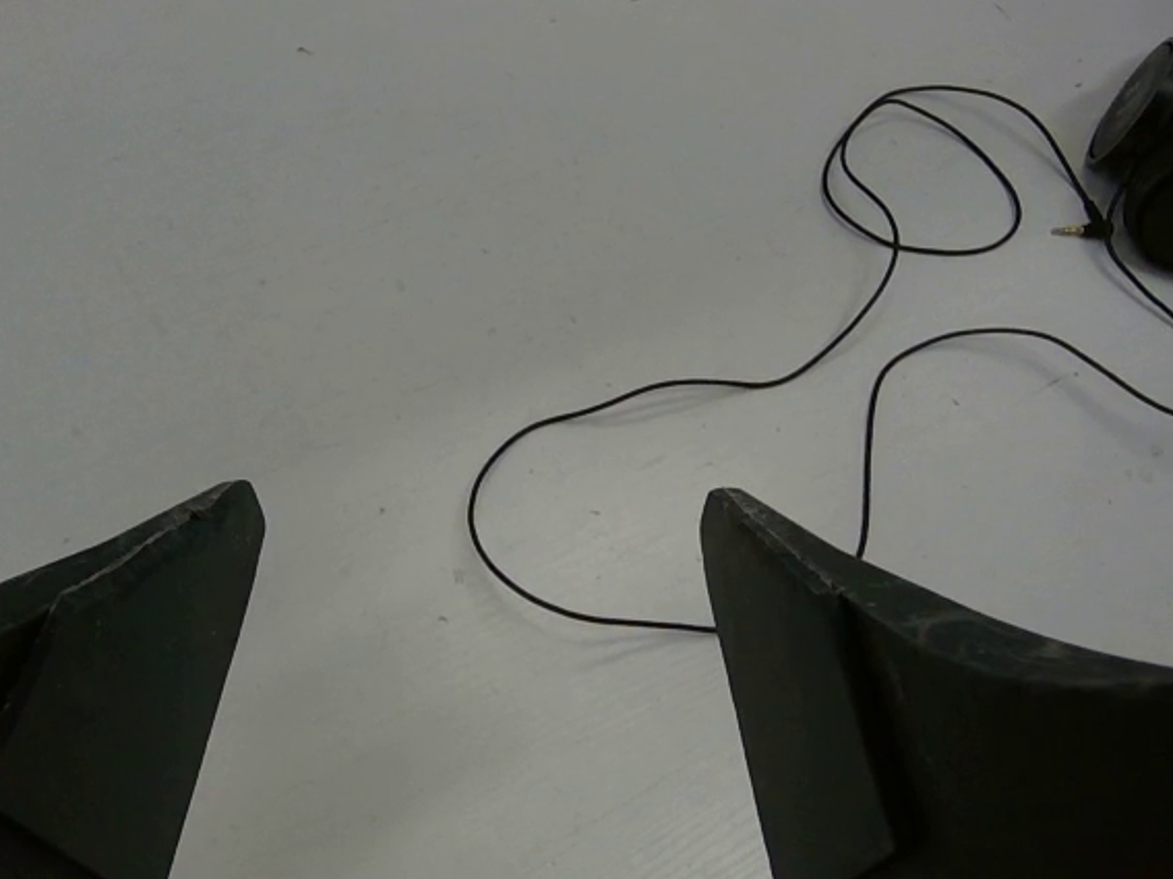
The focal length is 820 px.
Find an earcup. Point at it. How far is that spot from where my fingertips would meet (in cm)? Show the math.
Where the fingertips would meet: pixel (476, 504), depth ≈ 14.9 cm
Earcup: pixel (1153, 199), depth ≈ 39.7 cm
Ahead = object depth − fingertip depth = 39.7 − 14.9 = 24.8 cm
Right of the fingertips ≈ 32.5 cm
Down from the fingertips ≈ -12.2 cm
Total distance = √(ahead² + right² + down²) = √(24.8² + 32.5² + (-12.2)²) = 42.7 cm
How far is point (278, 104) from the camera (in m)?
0.462
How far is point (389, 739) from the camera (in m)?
0.320
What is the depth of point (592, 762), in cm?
31.7
